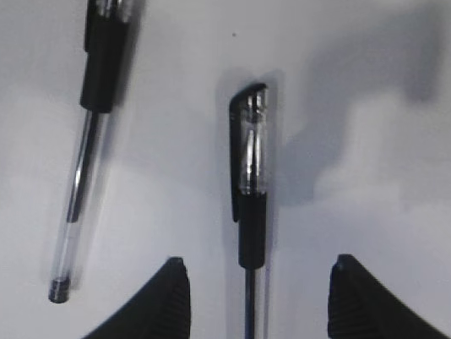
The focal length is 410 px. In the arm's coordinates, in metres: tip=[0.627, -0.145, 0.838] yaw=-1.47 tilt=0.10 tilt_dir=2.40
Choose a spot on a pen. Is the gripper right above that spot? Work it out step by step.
Pen: pixel (108, 11)
Going straight down, the gripper lands at: (261, 211)
Error right in the picture ≈ -0.047 m
Error up in the picture ≈ 0.065 m
Picture right, in the arm's axes = (cos(yaw), sin(yaw)) = (cos(-1.47), sin(-1.47)) = (0.101, -0.995)
Picture up, in the arm's axes = (-sin(yaw), cos(yaw)) = (0.995, 0.101)
Move = error right × picture right + error up × picture up = -0.047 × (0.101, -0.995) + 0.065 × (0.995, 0.101) = (0.060, 0.053) m
New position = tip + move = (0.627, -0.145) + (0.060, 0.053) = (0.687, -0.092) m
Length of the move = √(0.060² + 0.053²) = 0.080 m
Lined up (within 0.02 m)? 0.080 ≥ 0.02, so no
